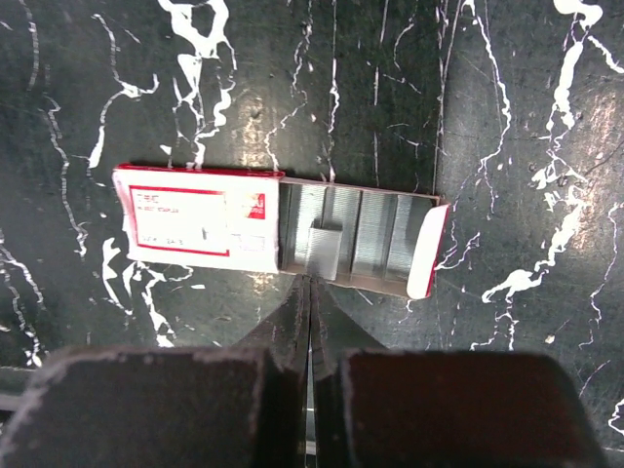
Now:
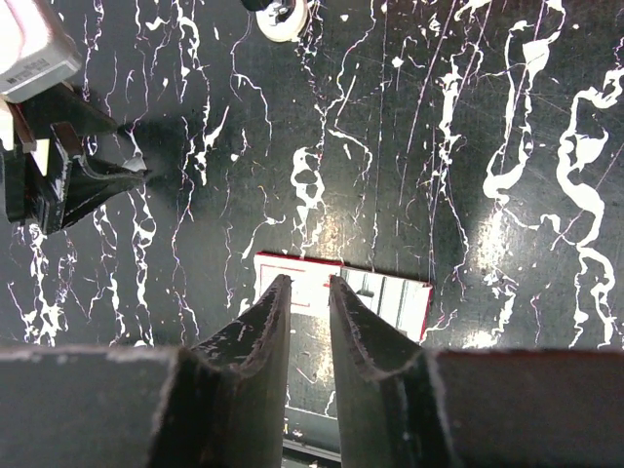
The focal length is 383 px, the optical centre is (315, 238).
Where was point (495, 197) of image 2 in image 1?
[575, 11]
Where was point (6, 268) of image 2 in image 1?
out of view
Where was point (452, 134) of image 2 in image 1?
out of view
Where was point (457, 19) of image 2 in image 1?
out of view
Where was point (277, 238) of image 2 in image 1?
[148, 124]
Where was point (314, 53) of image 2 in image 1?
out of view
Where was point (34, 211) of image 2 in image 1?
out of view
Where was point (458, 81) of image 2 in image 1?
out of view
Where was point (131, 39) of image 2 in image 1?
out of view
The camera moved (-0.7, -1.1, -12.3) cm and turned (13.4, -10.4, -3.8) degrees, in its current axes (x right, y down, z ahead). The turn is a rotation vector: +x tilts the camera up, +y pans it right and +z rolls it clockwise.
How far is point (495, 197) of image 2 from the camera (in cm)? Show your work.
Match in image 1: (575, 11)
Lens distortion: small
Corrected for the turn = (575, 11) rotated by (-13.4, 10.4, 3.8) degrees = (668, 115)
Parallax in x = 668 - 495 = 173 px
Pixels from centre = 668 - 315 = 353 px
Depth = (focal length * move right - pixels from centre * move ahead) / parallax = (383 * (-0.7) - 353 * (-12.3)) / 173 = (-268.1 - (-4341.9)) / 173 = 4073.8 / 173 = 23.5 cm
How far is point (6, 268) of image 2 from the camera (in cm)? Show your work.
Match in image 1: out of view, so can't triangulate
Estimated depth ≈ 41.1 cm
